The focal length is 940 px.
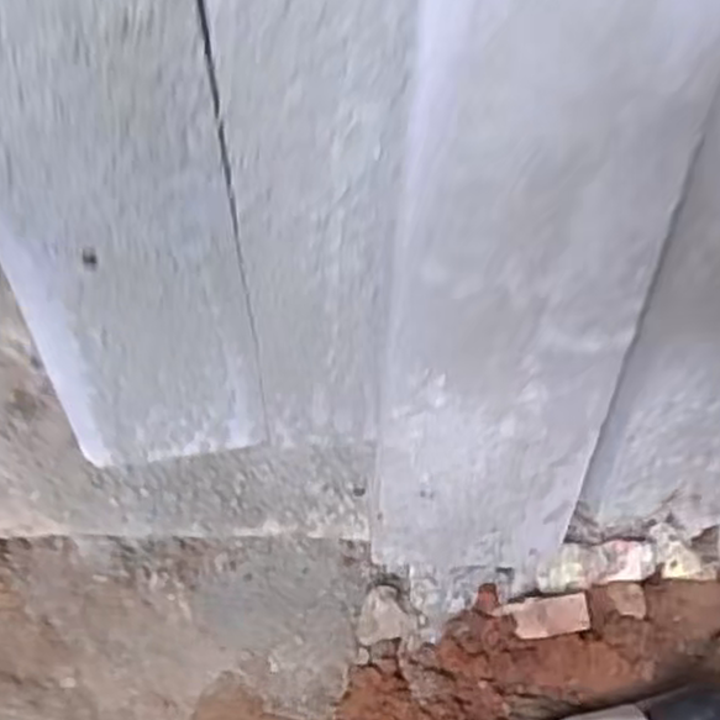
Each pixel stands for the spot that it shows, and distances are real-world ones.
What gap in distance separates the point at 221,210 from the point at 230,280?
7.3 centimetres

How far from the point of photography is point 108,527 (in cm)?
101.2

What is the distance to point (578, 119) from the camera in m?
0.664

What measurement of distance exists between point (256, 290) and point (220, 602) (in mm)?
354

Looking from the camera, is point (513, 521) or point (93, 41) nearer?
point (93, 41)

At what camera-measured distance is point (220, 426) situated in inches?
38.53

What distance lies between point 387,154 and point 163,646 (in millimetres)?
563

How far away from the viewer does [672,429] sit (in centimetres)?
89.6

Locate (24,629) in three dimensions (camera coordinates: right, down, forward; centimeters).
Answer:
(-36.6, 29.5, 99.6)

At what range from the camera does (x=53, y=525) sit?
1.013 meters

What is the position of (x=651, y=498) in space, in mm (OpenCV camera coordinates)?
(309, 149, 979)

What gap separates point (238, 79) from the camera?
2.375 feet

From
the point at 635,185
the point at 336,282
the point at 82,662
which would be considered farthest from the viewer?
the point at 82,662

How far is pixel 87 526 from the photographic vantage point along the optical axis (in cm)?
101.4

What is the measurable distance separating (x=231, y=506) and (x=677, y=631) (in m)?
0.515

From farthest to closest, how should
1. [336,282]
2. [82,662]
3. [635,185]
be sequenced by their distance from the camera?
[82,662] → [336,282] → [635,185]

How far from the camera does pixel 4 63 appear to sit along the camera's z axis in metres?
0.690

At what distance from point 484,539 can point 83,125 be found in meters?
0.524

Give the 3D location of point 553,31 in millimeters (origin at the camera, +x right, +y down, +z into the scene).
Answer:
(124, -205, 631)

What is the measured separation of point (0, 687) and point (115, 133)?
1.985ft

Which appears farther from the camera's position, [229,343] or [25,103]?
[229,343]

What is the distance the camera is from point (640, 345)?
2.640 ft
